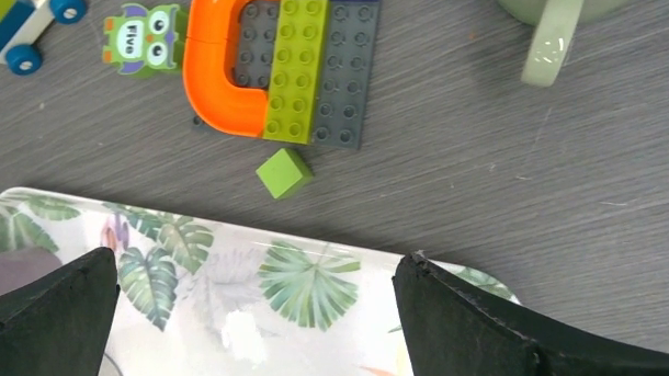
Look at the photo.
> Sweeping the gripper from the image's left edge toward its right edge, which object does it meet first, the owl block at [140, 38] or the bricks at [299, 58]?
The owl block
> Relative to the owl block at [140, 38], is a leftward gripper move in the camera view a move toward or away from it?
Toward
